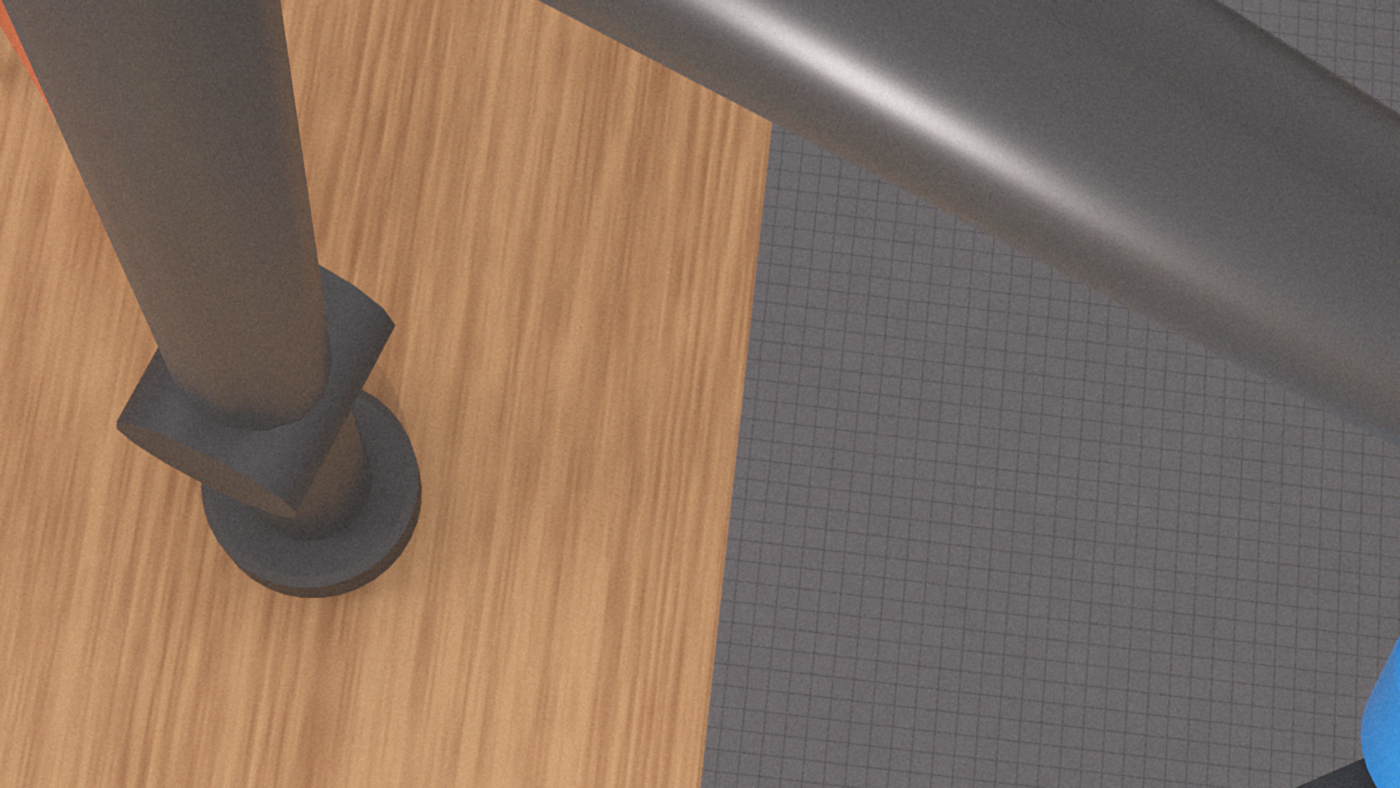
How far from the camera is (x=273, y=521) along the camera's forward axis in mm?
895

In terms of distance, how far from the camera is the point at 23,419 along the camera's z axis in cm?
96.5

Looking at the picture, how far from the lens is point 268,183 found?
51.7 cm

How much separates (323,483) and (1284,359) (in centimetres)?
51.9

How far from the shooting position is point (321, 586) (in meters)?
0.923

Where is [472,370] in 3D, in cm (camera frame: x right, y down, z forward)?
(-10.4, -1.1, 98.4)

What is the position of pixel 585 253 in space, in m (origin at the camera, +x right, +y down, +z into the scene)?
(-0.053, -0.066, 1.002)

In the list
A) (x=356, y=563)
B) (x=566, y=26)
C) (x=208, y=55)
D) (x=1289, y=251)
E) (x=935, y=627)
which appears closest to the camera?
(x=1289, y=251)

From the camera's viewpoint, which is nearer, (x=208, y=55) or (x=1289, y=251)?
(x=1289, y=251)

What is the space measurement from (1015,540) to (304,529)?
0.919 m

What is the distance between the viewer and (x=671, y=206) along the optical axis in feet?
3.317

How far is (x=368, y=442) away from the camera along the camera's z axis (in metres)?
0.936

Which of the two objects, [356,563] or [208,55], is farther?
[356,563]

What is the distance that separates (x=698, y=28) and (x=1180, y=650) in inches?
57.09

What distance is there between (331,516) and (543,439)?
0.396ft

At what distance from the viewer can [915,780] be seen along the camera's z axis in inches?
65.45

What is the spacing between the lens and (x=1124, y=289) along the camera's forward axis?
0.377 m

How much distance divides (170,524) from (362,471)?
0.381 feet

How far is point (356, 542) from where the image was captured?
92.4cm

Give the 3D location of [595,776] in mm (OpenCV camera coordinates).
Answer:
(-46, 167, 939)

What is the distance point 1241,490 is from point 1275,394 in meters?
0.088

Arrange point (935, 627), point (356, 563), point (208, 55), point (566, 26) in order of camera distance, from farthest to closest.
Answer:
point (935, 627) > point (566, 26) > point (356, 563) > point (208, 55)

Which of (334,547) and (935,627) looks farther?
(935,627)
